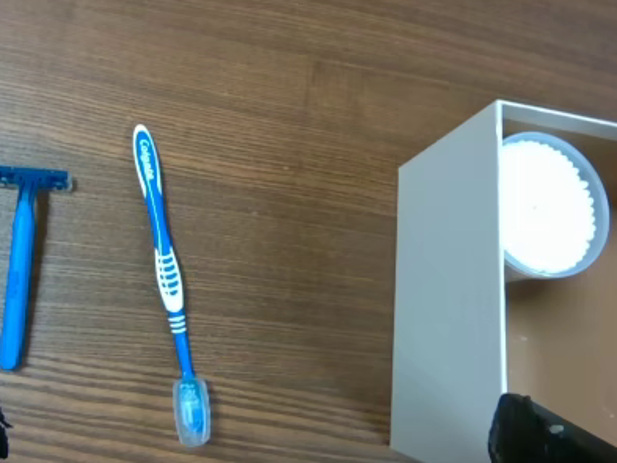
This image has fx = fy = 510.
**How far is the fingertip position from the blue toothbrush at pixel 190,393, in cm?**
19.0 centimetres

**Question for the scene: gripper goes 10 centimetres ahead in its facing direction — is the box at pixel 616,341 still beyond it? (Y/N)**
Y

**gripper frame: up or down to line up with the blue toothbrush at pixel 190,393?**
down

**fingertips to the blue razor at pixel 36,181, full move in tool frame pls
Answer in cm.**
12.0 centimetres to the left, 2.5 centimetres down, 20.2 centimetres forward

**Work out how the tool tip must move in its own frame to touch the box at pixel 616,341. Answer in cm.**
26.0 centimetres to the right, 15.0 centimetres down, 21.9 centimetres forward

